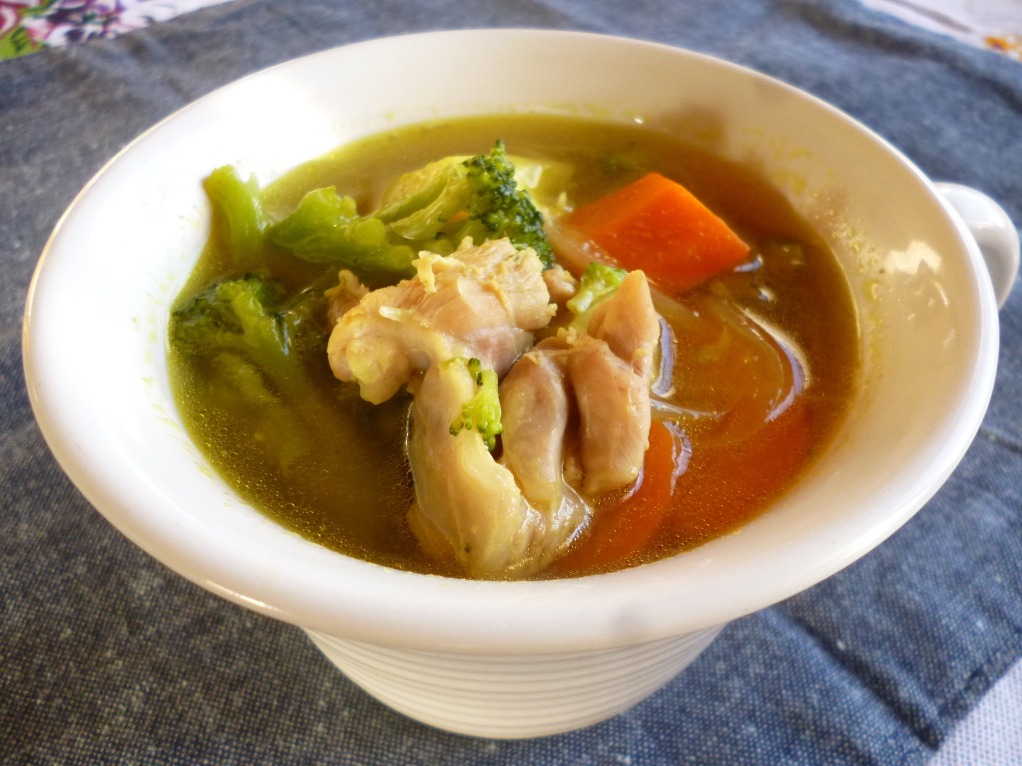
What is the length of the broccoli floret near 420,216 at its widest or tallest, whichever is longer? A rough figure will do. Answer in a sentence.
The actual length of the broccoli floret near 420,216 is close to 5 cm.
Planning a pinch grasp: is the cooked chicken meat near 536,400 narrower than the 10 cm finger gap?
Yes
